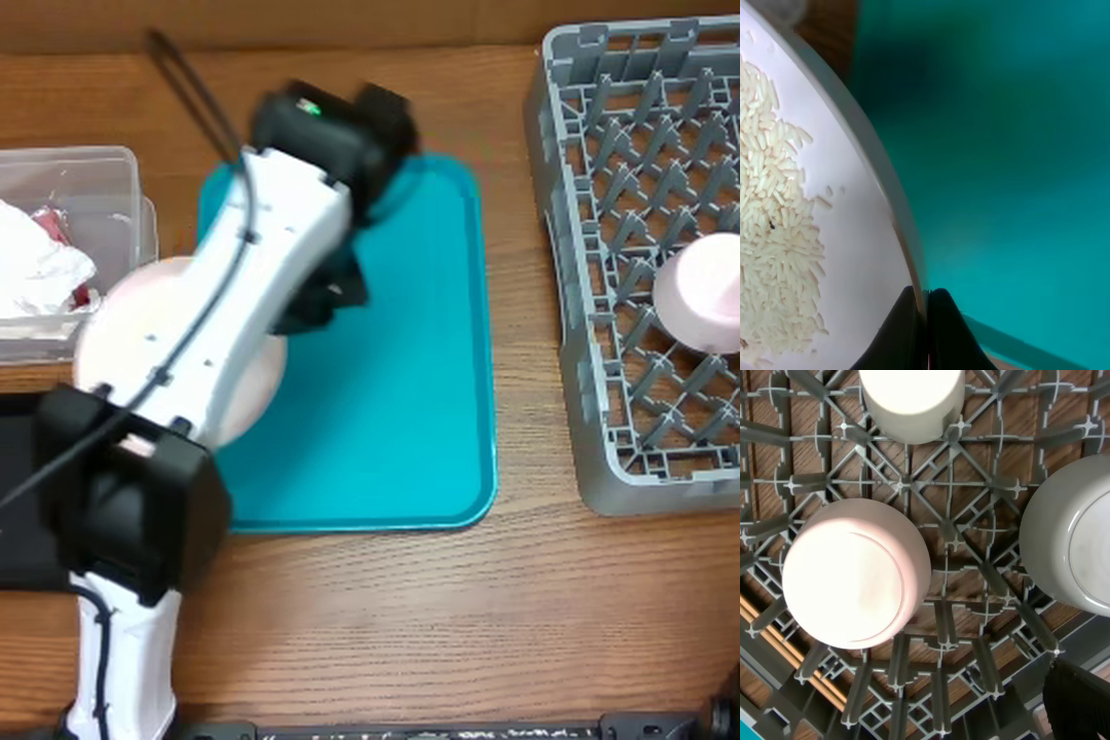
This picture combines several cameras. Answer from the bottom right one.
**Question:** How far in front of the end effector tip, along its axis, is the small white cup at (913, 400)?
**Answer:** 130 mm.

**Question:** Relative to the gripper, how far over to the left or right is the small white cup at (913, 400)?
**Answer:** 15 mm to the right.

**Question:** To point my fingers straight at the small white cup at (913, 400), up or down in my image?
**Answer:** Up.

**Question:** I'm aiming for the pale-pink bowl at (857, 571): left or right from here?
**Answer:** Left.

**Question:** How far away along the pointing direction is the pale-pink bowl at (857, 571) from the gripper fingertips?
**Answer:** 132 mm.

